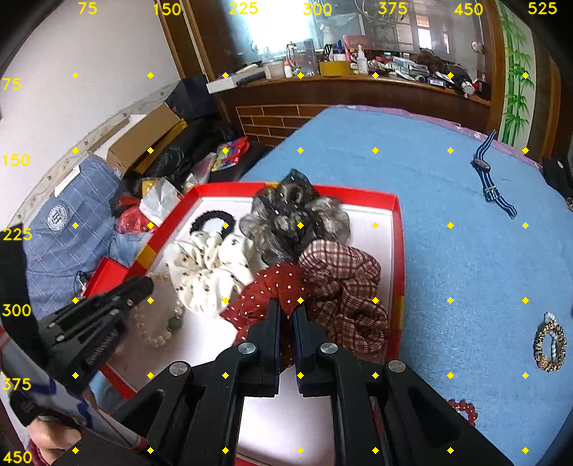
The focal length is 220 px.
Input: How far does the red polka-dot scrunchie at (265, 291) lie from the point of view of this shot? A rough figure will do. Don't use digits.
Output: Five inches.
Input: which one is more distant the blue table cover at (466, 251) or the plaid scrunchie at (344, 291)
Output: The blue table cover.
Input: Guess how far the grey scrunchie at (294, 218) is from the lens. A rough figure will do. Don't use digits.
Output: Seven inches.
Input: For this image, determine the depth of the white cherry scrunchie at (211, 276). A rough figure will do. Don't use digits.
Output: Seven inches.
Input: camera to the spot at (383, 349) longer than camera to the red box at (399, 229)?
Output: No.
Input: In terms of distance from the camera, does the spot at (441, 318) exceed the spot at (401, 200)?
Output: No.
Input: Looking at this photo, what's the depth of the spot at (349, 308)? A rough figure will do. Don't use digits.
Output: Five inches.
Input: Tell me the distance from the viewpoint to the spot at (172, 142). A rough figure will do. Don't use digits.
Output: Thirty-one inches.
